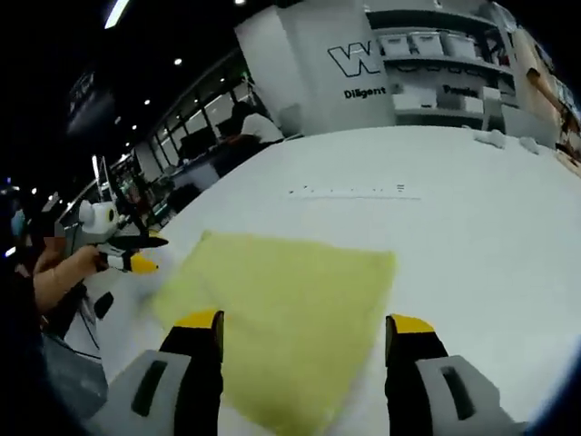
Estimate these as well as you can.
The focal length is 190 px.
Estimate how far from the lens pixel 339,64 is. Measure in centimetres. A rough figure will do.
171 cm
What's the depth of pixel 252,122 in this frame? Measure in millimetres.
1799 mm
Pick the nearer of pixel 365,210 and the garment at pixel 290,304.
the garment at pixel 290,304
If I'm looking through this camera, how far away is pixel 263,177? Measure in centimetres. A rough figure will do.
58 cm
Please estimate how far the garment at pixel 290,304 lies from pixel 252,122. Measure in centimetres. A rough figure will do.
208 cm
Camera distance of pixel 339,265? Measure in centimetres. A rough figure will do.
22 cm
